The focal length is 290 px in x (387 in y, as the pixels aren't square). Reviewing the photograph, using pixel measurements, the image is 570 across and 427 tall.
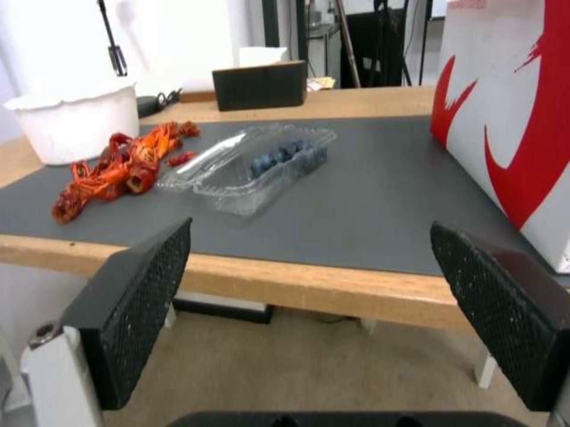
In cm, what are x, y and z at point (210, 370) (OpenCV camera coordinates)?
(-29.1, 45.4, 112.3)

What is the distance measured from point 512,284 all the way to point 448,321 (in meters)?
0.16

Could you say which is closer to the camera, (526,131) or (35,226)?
(526,131)

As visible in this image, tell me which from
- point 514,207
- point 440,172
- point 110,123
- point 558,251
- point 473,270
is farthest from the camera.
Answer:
point 110,123

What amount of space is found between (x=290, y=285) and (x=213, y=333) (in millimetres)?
1107

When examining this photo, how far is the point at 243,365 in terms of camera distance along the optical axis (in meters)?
1.12

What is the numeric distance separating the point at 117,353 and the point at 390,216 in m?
0.28

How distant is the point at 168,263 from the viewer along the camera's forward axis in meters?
0.10

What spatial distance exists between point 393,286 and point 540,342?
171mm

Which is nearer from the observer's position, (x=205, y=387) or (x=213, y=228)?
(x=213, y=228)

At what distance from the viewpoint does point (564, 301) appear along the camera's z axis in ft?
0.23

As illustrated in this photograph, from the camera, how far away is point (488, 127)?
302mm

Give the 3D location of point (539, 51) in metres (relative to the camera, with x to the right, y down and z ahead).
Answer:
(0.211, -0.102, 0.234)

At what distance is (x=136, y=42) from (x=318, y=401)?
1.07 m

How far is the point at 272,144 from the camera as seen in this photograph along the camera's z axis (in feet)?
1.51

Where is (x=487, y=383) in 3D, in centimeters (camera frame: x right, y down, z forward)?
(68.6, 42.5, 96.2)

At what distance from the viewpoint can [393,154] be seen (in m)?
0.43

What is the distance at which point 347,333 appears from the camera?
117.8 centimetres

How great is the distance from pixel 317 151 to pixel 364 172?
0.07 m

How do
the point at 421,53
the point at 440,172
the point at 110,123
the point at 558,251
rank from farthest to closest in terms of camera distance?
the point at 421,53 → the point at 110,123 → the point at 440,172 → the point at 558,251

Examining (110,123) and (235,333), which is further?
(235,333)

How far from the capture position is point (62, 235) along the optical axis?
35.1 cm

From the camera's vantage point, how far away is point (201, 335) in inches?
49.33
